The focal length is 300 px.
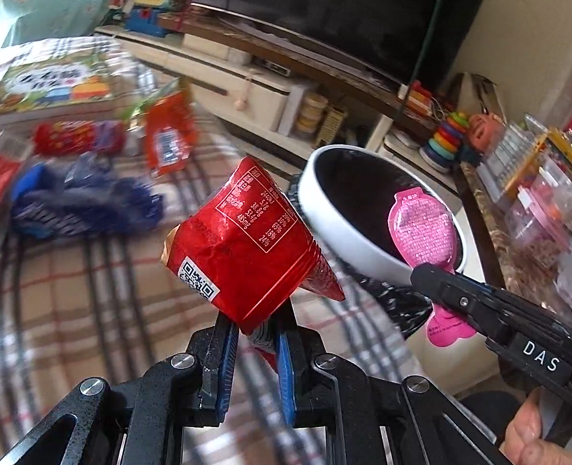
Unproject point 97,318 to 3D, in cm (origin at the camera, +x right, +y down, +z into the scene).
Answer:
(-10.6, 5.0, 14.2)

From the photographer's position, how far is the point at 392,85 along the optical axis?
1114 mm

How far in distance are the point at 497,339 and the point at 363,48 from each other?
1241 millimetres

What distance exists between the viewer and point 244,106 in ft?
3.75

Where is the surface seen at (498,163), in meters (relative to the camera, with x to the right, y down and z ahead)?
(0.595, -0.184, 0.662)

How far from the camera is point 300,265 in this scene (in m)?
0.10

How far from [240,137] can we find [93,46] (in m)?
0.89

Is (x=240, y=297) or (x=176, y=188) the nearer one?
(x=240, y=297)

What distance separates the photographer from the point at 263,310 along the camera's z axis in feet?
0.31

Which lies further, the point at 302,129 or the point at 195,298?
the point at 302,129

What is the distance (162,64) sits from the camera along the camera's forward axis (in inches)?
44.28

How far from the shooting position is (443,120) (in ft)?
3.30

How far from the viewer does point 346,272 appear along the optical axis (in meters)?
0.24

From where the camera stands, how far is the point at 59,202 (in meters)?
0.14

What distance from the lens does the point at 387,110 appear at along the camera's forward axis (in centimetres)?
100.7

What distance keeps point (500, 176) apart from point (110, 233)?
2.779 ft

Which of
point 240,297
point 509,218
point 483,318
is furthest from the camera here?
point 509,218

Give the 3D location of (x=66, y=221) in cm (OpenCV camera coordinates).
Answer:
(-13.3, -0.7, 14.8)

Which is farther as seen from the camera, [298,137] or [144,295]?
[298,137]

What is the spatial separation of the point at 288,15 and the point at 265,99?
429 millimetres

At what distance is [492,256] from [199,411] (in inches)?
24.90

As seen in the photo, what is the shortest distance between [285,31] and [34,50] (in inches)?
41.29

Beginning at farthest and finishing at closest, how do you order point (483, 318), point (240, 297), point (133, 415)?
point (483, 318) > point (240, 297) > point (133, 415)
